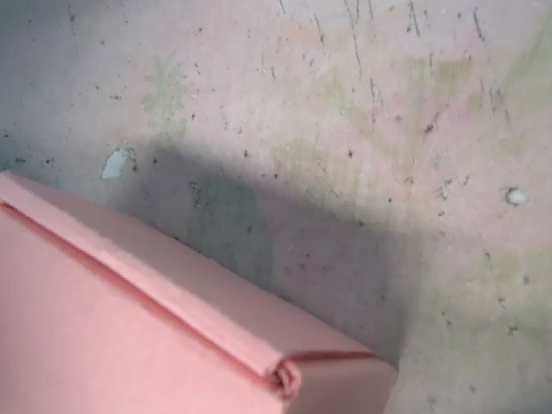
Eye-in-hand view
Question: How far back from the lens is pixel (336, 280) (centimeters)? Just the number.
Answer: 11.5

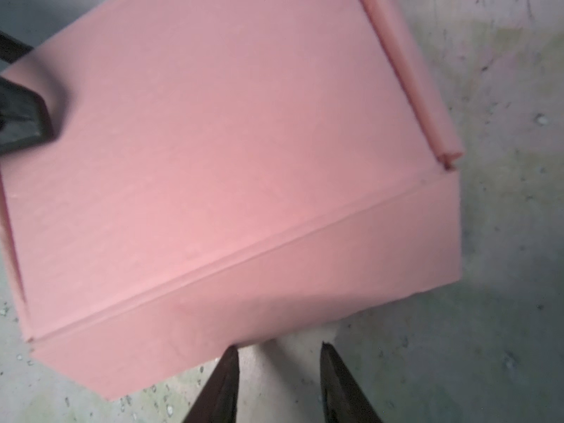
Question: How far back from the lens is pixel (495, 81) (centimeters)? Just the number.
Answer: 10.5

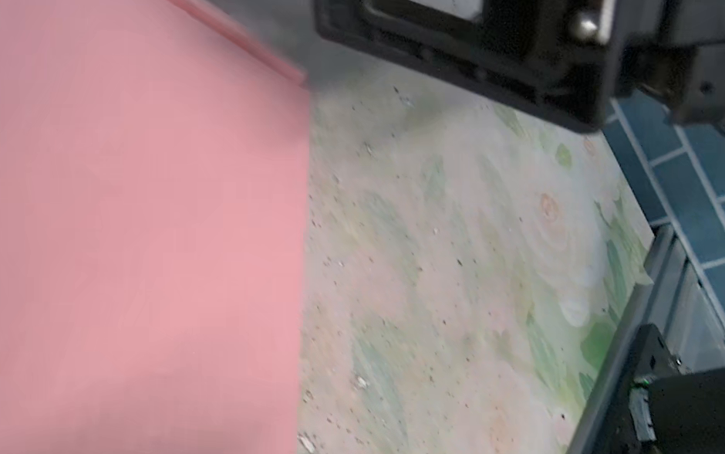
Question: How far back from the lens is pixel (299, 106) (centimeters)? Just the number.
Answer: 19.6

